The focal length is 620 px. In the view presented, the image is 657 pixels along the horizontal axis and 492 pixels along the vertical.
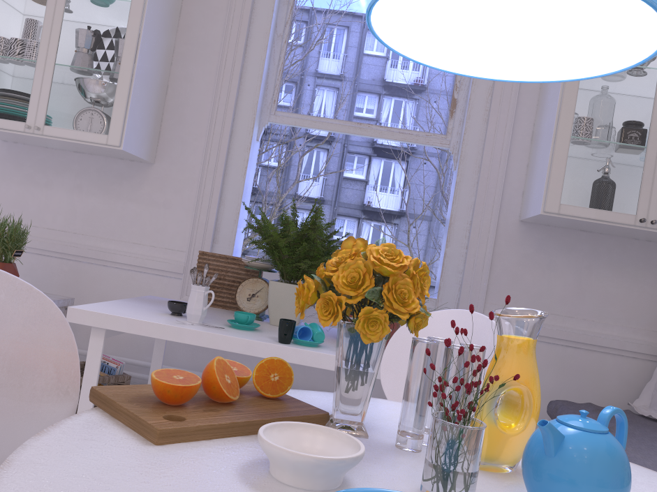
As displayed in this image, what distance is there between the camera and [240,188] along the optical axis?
3.07 meters

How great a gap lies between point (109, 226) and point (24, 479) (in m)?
2.55

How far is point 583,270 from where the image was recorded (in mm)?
2894

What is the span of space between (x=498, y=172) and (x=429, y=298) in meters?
0.68

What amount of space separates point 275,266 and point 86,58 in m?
1.27

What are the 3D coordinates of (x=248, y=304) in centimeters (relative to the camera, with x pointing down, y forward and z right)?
(24, 254, -33)

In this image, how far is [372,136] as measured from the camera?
3124mm

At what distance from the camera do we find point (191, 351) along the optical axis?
3.04m

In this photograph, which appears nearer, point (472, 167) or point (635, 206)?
point (635, 206)

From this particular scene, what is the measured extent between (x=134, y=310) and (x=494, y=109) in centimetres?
188

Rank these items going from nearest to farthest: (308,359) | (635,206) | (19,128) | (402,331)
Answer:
(402,331), (308,359), (635,206), (19,128)

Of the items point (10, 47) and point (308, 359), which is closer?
point (308, 359)

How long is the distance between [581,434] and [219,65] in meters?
2.65

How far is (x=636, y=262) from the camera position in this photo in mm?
2875

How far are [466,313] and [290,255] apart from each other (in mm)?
905

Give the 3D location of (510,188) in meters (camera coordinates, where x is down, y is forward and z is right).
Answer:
(-0.27, 2.93, 0.86)

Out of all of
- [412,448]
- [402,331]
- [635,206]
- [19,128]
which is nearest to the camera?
[412,448]

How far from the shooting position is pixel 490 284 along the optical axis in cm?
293

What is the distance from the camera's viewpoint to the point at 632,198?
2502mm

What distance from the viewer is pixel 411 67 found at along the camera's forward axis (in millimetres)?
3132

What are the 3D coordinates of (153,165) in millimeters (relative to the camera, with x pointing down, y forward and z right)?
(-404, 3078, -875)

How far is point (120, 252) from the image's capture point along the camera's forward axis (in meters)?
3.06
